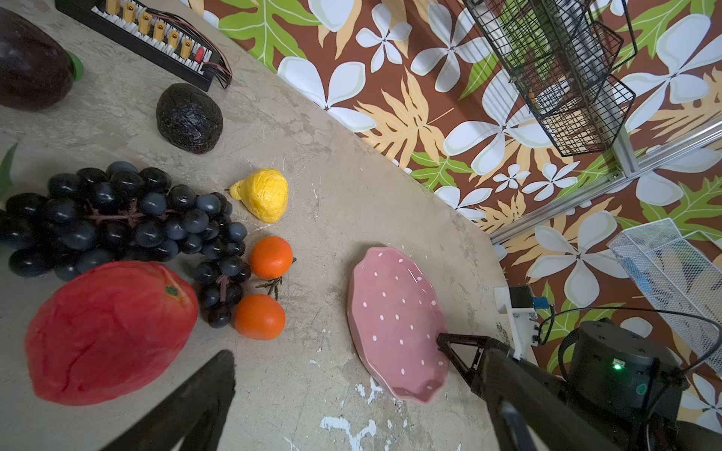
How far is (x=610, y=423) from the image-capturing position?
238 millimetres

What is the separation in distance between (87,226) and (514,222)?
1004 millimetres

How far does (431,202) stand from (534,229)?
435 mm

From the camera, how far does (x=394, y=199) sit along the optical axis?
0.539 metres

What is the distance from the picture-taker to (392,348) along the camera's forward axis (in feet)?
1.078

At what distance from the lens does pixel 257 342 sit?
23.5 centimetres

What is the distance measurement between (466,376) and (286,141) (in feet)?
1.325

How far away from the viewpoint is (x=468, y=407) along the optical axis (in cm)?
38.9

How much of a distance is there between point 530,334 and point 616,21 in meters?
0.527

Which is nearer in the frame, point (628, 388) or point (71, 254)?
point (71, 254)

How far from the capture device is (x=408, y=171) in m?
0.696

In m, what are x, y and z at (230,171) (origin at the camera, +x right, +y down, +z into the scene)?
(-0.154, -0.058, 0.304)

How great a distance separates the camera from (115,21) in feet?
0.898

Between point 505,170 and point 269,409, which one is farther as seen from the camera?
point 505,170

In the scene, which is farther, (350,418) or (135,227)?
(350,418)

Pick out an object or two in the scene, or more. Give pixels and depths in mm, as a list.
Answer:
- red apple (105, 332): 127 mm

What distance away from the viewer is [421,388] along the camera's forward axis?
0.326 metres

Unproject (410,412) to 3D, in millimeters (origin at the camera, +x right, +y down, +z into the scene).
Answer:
(64, 220, 313)
